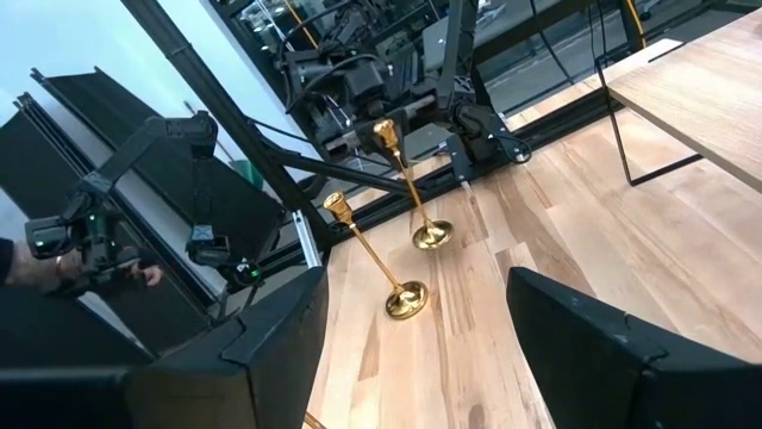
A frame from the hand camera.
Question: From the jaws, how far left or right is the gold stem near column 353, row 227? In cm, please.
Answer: Left 5.6cm.

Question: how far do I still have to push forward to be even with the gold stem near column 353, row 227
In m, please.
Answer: Approximately 0.356m.

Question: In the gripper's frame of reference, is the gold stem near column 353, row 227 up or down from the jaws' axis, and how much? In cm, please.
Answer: Down 13.1cm.

